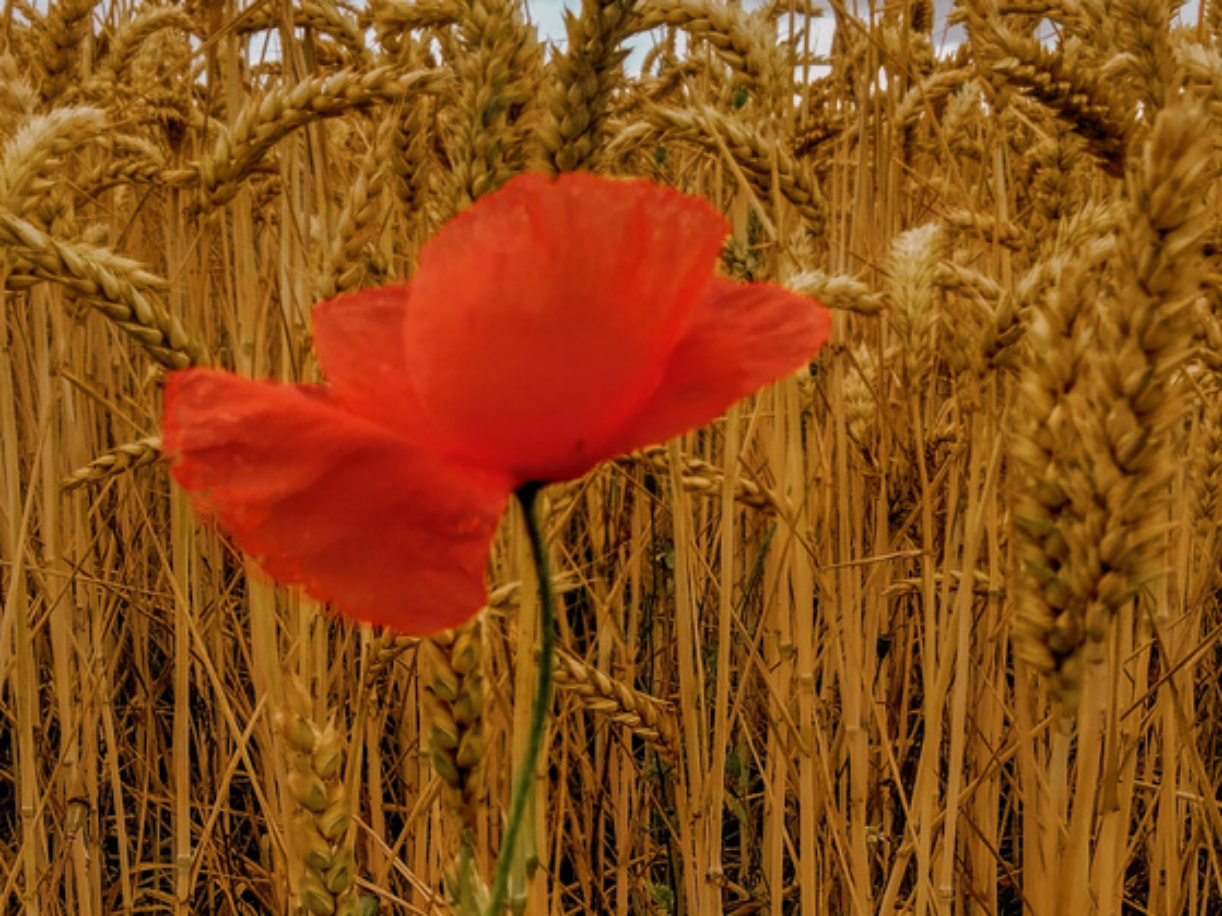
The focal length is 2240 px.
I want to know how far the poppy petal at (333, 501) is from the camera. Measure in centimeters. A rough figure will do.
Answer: 29
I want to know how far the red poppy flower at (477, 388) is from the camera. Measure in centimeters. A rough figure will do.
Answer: 27
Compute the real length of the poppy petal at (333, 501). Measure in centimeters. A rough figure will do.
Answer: 5
